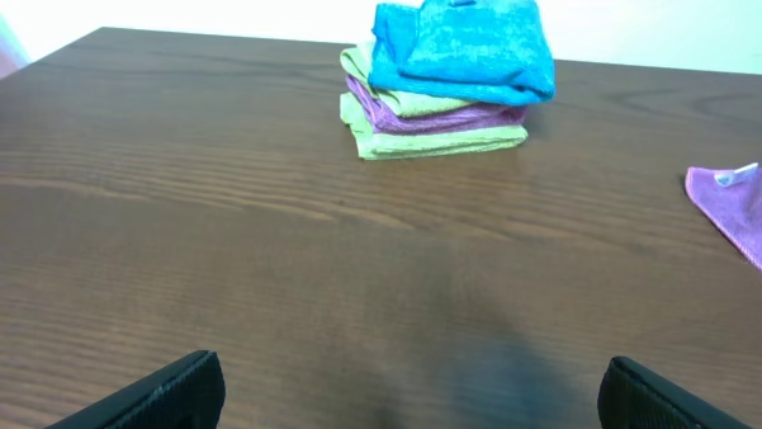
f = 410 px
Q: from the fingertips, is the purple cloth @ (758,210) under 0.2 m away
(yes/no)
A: no
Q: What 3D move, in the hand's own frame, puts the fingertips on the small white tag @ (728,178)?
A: right by 0.276 m; down by 0.043 m; forward by 0.266 m
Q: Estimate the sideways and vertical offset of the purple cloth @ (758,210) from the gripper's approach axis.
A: right by 0.275 m; down by 0.055 m
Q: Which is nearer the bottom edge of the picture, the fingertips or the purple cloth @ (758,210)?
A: the fingertips
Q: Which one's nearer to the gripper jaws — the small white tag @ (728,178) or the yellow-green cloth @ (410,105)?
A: the yellow-green cloth
